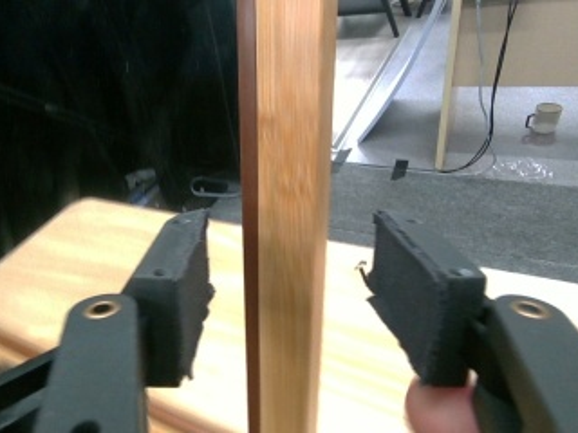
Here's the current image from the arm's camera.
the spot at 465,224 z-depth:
136.0 cm.
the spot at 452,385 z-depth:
7.7 cm.
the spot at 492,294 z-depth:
30.5 cm.
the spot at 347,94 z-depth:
228.4 cm.
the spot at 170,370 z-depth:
7.3 cm.
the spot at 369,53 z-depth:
275.2 cm.
